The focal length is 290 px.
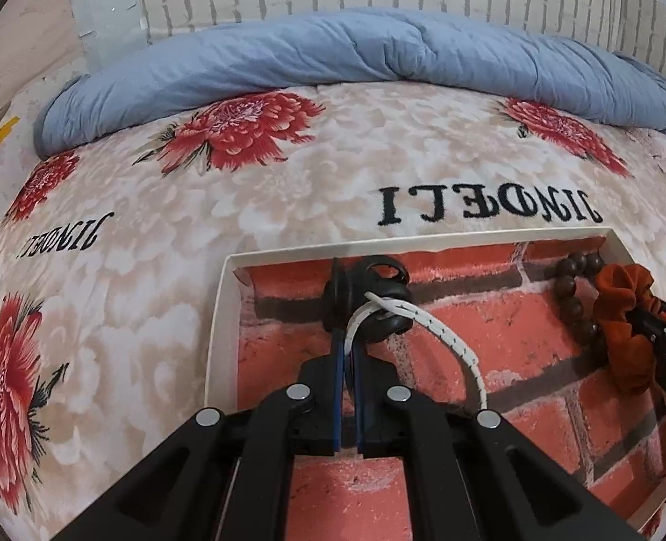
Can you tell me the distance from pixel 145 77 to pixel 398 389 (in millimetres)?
665

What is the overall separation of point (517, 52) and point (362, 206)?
56.0 cm

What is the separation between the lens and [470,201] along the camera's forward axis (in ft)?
0.779

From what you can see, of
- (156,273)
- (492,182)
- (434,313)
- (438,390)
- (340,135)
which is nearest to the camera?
(438,390)

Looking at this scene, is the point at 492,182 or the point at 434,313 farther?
the point at 492,182

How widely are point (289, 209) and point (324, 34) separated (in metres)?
0.399

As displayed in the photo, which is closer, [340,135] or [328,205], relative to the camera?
[328,205]

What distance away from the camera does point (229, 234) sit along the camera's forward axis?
0.736 ft

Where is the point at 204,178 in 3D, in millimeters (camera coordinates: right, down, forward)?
(-141, -100, 284)

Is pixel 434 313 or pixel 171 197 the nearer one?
pixel 434 313

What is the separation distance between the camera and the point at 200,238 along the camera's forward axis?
22.5cm

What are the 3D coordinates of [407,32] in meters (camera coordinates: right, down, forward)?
(0.133, -0.446, 0.390)

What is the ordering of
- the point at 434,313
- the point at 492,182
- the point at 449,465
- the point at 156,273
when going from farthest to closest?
the point at 492,182 > the point at 156,273 > the point at 434,313 > the point at 449,465

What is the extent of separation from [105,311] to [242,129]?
0.287 m

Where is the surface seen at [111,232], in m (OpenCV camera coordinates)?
(-0.245, -0.040, 0.248)

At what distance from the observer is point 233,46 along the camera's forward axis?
397 mm

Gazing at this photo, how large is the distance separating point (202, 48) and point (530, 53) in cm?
69.2

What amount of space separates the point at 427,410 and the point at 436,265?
0.430ft

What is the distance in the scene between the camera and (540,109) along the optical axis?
16.39 inches

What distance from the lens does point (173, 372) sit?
0.509 feet

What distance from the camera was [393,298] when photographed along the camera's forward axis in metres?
0.142

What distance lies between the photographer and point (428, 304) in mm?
176

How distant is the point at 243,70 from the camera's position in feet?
1.348
